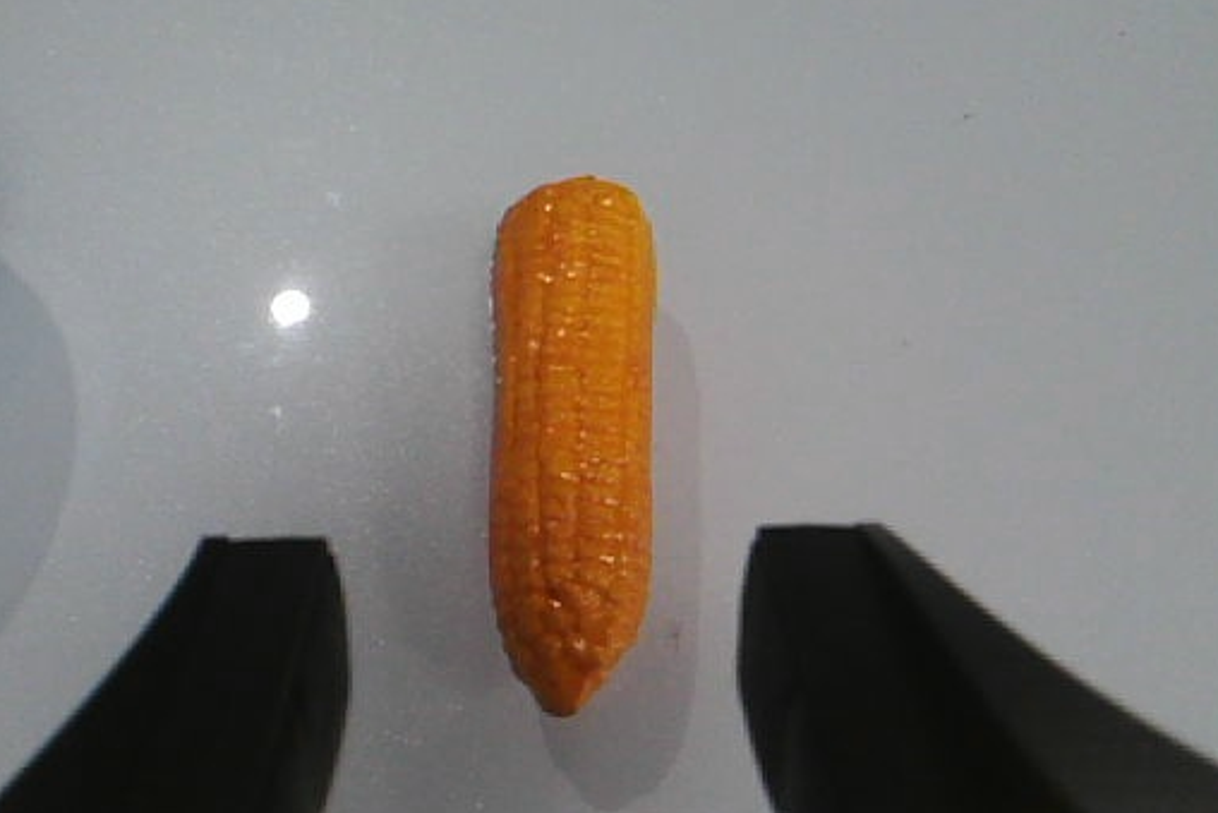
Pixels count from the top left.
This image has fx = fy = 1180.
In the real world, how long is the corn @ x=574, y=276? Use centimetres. Roughly 13.4 centimetres at its longest.
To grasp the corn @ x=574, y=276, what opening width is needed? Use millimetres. My estimate is 38 millimetres.
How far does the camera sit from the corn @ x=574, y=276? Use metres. About 0.296 metres from the camera.
